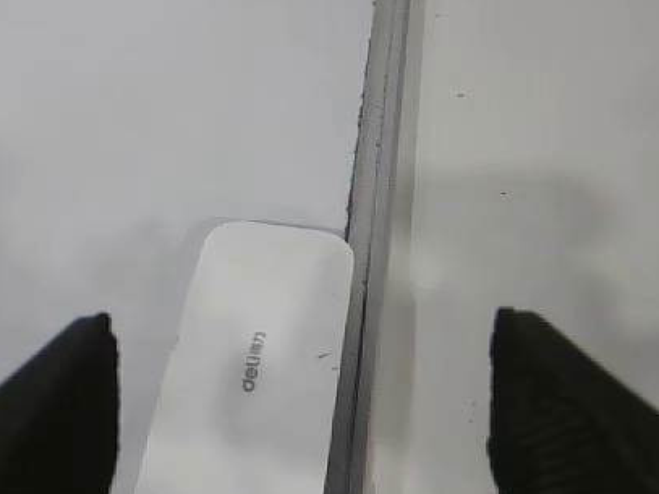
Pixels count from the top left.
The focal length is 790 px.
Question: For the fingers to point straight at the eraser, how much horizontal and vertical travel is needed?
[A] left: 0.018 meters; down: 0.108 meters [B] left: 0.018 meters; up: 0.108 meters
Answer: A

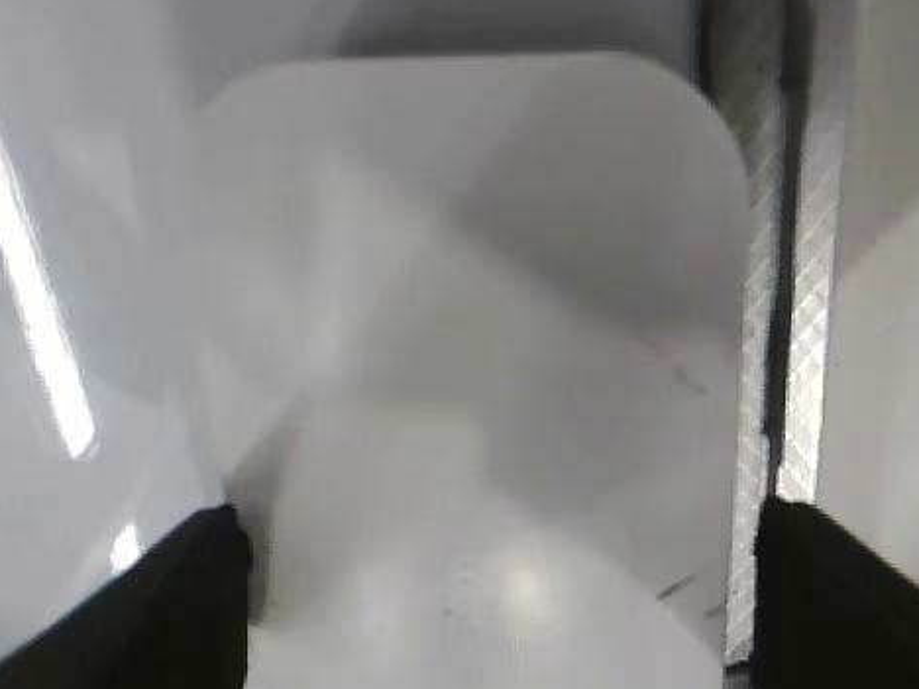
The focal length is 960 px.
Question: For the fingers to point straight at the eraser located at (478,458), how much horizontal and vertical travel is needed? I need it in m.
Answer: Left: 0.002 meters; up: 0.018 meters.

